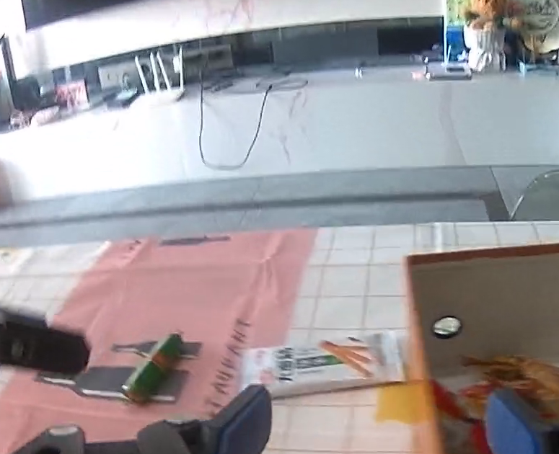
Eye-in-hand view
Tell me the distance from the viewpoint to point (474,17). Report lengths in cm. Format: JSON Answer: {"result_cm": 166}
Tell me the distance from the viewpoint to point (317,195). Report lengths in cm. Format: JSON Answer: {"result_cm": 172}
Tell me the distance from the viewpoint to point (300,367). Report lengths in cm. Format: JSON Answer: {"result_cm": 44}
Tell me the distance from the viewpoint to point (423,167). Report lengths in cm. Format: JSON Answer: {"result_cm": 178}
Tell me the distance from the viewpoint to point (447,220). Report lengths in cm. Format: JSON Answer: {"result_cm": 145}
Tell me the distance from the viewpoint to point (132,109). Report lengths in cm. Format: JSON Answer: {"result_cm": 188}
Let me know the depth of point (256,256). Report lengths in cm. Format: JSON Answer: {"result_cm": 63}
